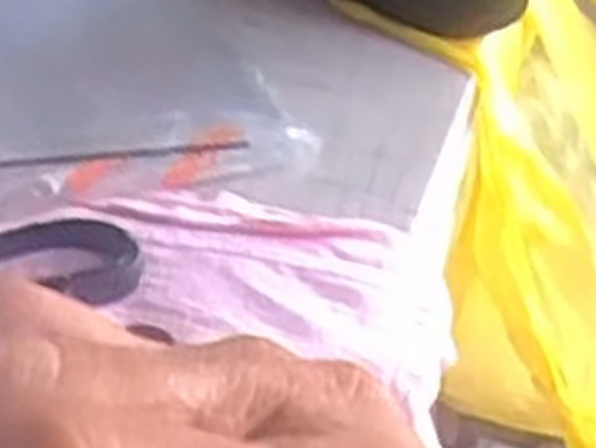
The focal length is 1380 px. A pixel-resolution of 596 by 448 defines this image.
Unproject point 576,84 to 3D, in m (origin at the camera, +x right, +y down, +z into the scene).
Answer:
(0.113, -0.057, 0.553)

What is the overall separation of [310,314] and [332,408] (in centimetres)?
19.2

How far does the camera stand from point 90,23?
1.554 feet

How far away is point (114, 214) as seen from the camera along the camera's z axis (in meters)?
0.402

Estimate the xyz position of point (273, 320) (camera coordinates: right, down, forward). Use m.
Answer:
(-0.006, 0.026, 0.371)

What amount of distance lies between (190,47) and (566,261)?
0.153 meters

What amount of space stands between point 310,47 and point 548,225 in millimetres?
105

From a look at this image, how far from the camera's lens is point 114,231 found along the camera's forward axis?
0.393 metres

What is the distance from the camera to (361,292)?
15.13 inches

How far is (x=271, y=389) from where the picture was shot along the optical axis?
0.182 m

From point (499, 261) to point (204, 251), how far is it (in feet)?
0.373

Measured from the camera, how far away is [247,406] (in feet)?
0.589

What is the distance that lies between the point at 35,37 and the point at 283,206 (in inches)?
4.46

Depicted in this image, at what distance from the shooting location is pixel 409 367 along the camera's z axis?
369 millimetres

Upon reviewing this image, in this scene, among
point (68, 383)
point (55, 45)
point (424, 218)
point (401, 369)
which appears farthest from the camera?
point (55, 45)

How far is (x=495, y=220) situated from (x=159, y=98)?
0.391ft

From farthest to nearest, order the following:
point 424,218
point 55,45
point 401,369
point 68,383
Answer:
1. point 55,45
2. point 424,218
3. point 401,369
4. point 68,383

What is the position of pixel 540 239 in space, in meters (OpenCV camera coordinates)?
(0.085, 0.005, 0.481)

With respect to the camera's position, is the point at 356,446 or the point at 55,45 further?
the point at 55,45

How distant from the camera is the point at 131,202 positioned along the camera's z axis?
406 mm

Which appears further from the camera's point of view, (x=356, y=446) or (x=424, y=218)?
(x=424, y=218)

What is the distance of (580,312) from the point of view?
1.634 ft

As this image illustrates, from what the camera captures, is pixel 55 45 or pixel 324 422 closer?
pixel 324 422
